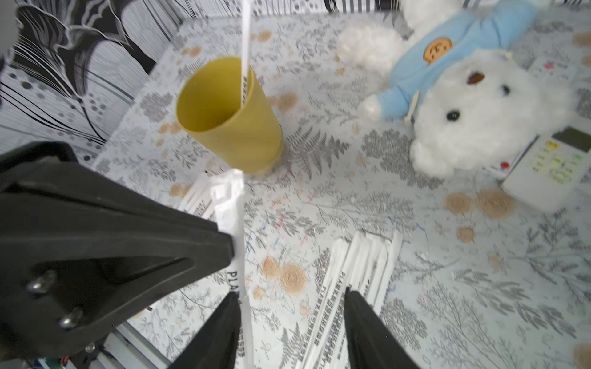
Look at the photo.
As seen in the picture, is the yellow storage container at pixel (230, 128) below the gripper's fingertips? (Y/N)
N.
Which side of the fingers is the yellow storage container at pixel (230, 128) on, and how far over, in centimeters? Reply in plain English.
Seen from the wrist camera, the yellow storage container at pixel (230, 128) is offset from the fingertips by 7.6 cm to the left.
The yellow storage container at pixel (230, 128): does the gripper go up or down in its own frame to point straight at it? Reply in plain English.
In the gripper's frame, the vertical direction toward the yellow storage container at pixel (230, 128) is up.
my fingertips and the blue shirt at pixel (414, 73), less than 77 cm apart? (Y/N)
Y
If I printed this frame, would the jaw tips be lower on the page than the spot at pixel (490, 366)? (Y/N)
N.
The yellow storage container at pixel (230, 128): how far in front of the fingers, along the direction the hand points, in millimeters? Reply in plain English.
Along where the gripper points, the separation between its tips and the yellow storage container at pixel (230, 128) is 186 mm.
